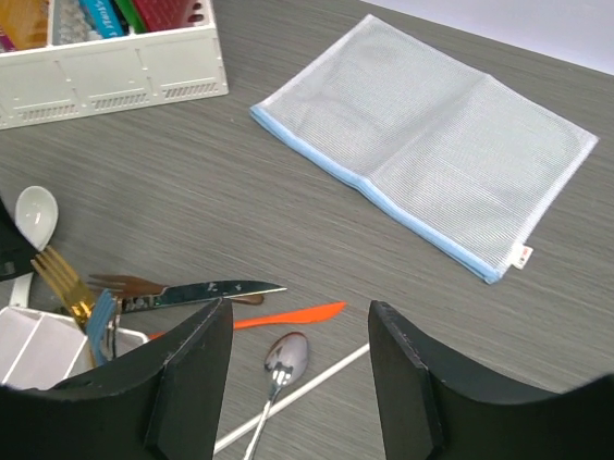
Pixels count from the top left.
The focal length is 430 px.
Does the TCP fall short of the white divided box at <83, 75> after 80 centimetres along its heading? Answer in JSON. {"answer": false}
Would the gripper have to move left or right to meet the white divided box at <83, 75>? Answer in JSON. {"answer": "left"}
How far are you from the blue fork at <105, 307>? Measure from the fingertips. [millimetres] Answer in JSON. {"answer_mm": 146}
